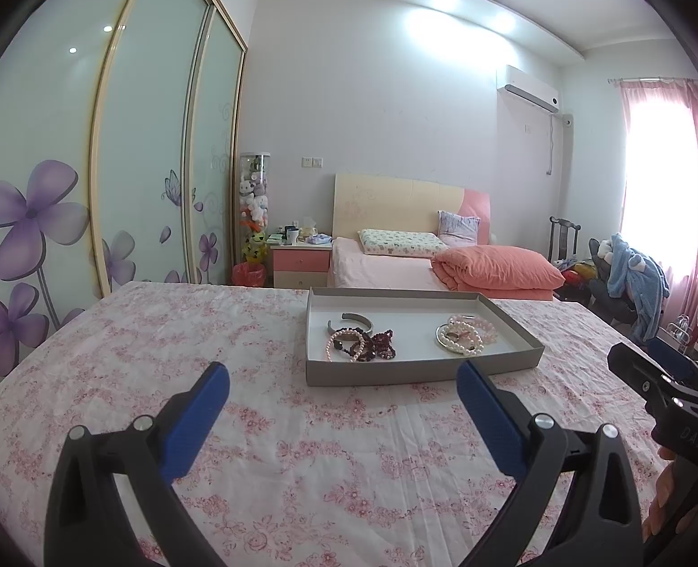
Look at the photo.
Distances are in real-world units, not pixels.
(1) what is distance between point (223, 227) and point (351, 241)
Solution: They're about 1.06 metres apart.
(2) In this image, which is closer: point (151, 352) or point (186, 161)?
Solution: Point (151, 352) is nearer the lens.
(3) does the camera sit more than 0.9 metres from point (223, 227)
Solution: Yes
(4) Can you tell if point (351, 241) is more than 5 metres away from the camera?
Solution: No
(5) How far is point (166, 93) from me, looking through this camera?
Solution: 0.90 metres or so.
(6) what depth is point (524, 174) at
Solution: The camera is 2.34 metres from point (524, 174).
